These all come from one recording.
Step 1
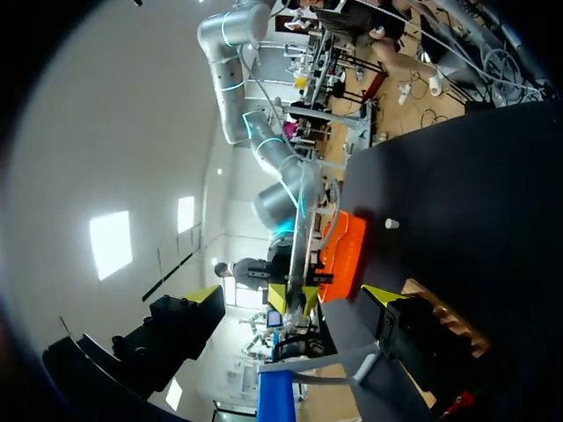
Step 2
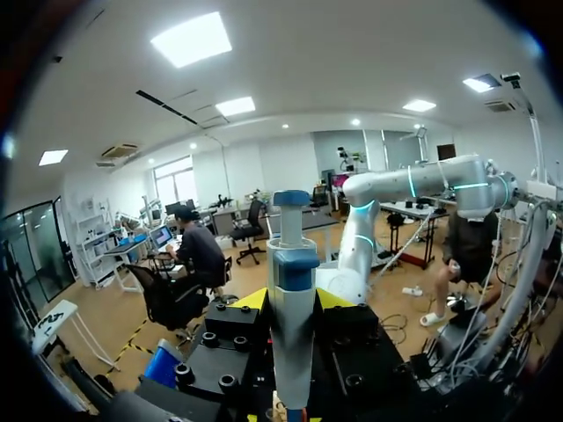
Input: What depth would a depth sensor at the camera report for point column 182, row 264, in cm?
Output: 242.6 centimeters.
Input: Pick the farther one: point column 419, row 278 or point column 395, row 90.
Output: Point column 395, row 90.
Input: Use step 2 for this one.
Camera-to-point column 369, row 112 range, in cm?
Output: 345.6 centimeters from the camera.
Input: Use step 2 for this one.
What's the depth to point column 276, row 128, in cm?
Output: 421.9 centimeters.
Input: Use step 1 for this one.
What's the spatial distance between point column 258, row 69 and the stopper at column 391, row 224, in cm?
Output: Best guess: 643.1 centimeters.
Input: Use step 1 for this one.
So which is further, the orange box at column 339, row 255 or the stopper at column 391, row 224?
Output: the orange box
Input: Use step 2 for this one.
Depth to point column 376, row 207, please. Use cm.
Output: It's about 57.7 centimeters away.
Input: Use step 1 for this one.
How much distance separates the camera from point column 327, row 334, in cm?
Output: Depth: 110.0 centimeters.
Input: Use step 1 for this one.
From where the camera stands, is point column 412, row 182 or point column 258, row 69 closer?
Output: Point column 412, row 182 is the nearer one.
